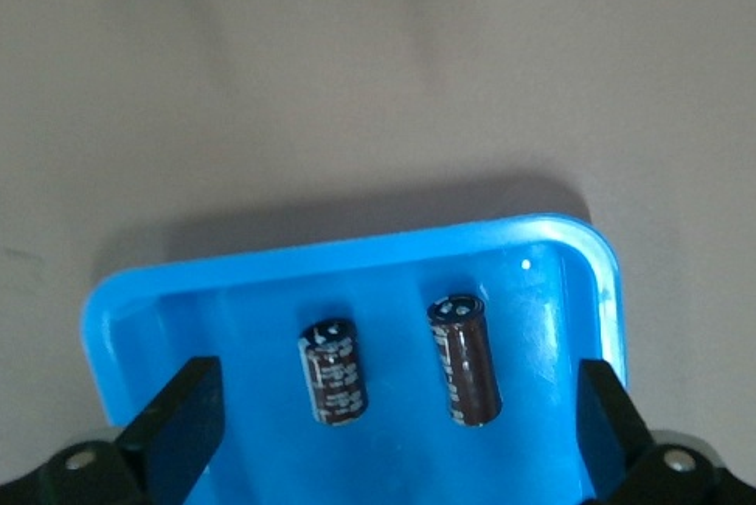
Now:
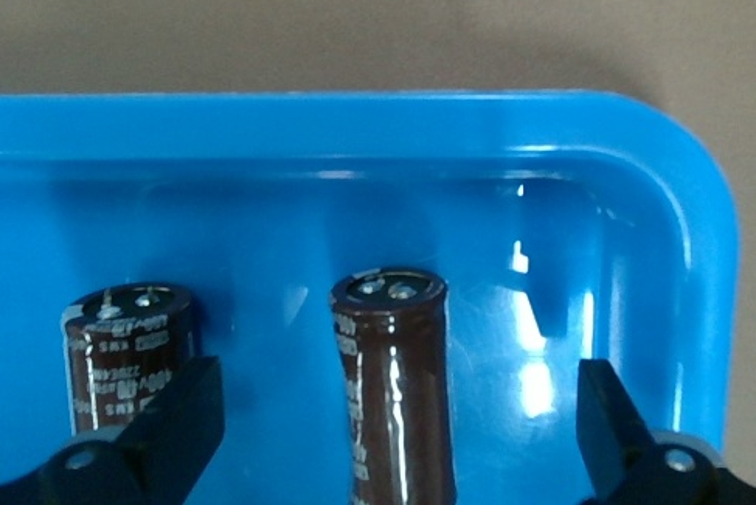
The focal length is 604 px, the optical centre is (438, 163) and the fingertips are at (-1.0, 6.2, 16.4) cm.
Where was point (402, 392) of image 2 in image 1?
[470, 359]
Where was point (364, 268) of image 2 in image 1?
[439, 297]
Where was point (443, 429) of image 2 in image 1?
[491, 373]
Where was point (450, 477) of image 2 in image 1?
[498, 395]
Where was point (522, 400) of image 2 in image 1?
[529, 351]
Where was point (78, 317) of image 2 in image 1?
[309, 345]
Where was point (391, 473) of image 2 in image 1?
[470, 396]
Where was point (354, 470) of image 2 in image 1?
[450, 396]
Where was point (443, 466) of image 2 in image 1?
[494, 390]
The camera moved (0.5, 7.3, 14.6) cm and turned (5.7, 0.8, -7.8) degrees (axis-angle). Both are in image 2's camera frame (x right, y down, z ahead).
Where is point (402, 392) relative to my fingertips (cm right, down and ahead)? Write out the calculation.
Match in image 1: (470, 359)
Lens distortion: small
Corrected for the turn = (470, 359) rotated by (-5.7, -0.8, 7.8) degrees = (431, 430)
Disparity in y = 430 - 392 = 38 px
Pixels from centre = 430 - 163 = 267 px
Depth = (focal length * move down - pixels from centre * move ahead) / disparity = (604 * 7.3 - 267 * 14.6) / 38 = (4409.2 - 3898.2) / 38 = 511 / 38 = 13.4 cm
Right of the camera = (x - centre x) * depth / focal length = (402 - 438) * 13.4 / 604 = -0.8 cm
Down from the camera = (y - centre y) * depth / focal length = (392 - 163) * 13.4 / 604 = 5.1 cm
From the fingertips = (right, down, depth) - fingertips = (-0.8, 5.1, 13.4) - (-1.0, 6.2, 16.4) = (0.2, -1.1, -3.0) cm
Is that point where the fingertips would close? maybe
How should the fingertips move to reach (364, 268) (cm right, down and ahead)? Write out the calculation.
Match in image 1: (439, 297)
Lens distortion: small
Corrected for the turn = (439, 297) rotated by (-5.7, -0.8, 7.8) degrees = (408, 360)
Disparity in y = 360 - 268 = 92 px
Pixels from centre = 360 - 163 = 197 px
Depth = (focal length * move down - pixels from centre * move ahead) / disparity = (604 * 7.3 - 197 * 14.6) / 92 = (4409.2 - 2876.2) / 92 = 1533 / 92 = 16.7 cm
Right of the camera = (x - centre x) * depth / focal length = (364 - 438) * 16.7 / 604 = -2.0 cm
Down from the camera = (y - centre y) * depth / focal length = (268 - 163) * 16.7 / 604 = 2.9 cm
From the fingertips = (right, down, depth) - fingertips = (-2.0, 2.9, 16.7) - (-1.0, 6.2, 16.4) = (-1.0, -3.3, 0.3) cm
Is that point where the fingertips would close? no
